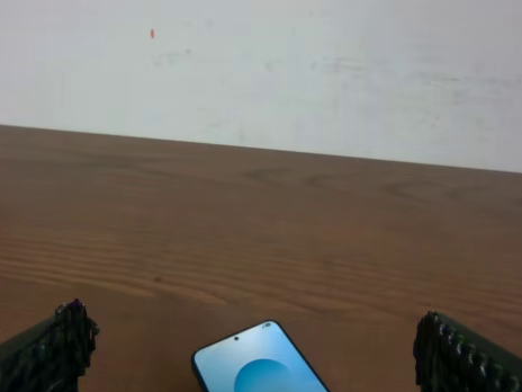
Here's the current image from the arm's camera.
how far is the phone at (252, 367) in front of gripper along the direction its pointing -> 11.2 cm along the approach axis.
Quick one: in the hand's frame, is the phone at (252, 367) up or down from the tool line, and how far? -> It's 14.8 cm down in the gripper's frame.
